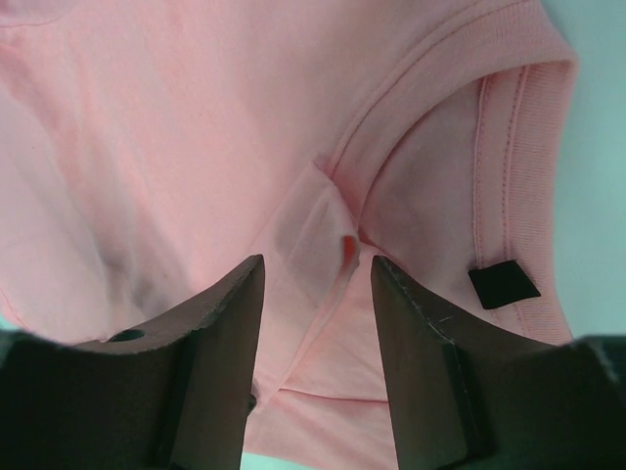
Q1. Estimate the distance from the camera to the small dark label near (503, 284). Measure in mm. Format: JSON
A1. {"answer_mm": 126}

Q2. Say the depth of pixel (499, 98). Measure in mm. Format: JSON
A2. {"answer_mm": 106}

Q3. Looking at this photo, what's the depth of pixel (97, 219), in mm? Format: JSON
A3. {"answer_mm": 264}

Q4. need distance pixel (49, 154) to pixel (97, 219)
Measure in mm. Format: JSON
A4. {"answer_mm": 56}

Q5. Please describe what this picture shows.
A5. A crumpled pink garment with stitched edges and a small black tag lies on a pale blue-green surface, with two dark gripper fingers in the foreground.

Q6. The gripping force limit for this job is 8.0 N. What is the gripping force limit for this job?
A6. 8.0 N

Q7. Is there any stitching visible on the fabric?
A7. Yes, there is.

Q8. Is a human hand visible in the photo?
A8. No, none is visible.

